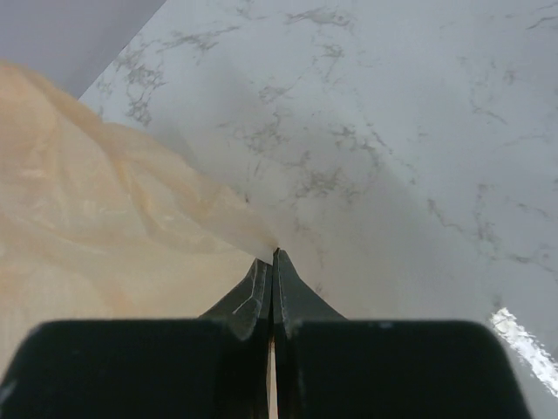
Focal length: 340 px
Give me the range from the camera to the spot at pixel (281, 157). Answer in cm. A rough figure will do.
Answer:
29
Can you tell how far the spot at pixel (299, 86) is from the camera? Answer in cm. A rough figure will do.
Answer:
30
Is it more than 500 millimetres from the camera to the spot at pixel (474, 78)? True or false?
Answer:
False.
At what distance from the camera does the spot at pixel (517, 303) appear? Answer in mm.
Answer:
195
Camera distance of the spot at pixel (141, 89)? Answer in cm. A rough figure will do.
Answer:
40
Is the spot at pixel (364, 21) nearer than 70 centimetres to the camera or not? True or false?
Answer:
True.
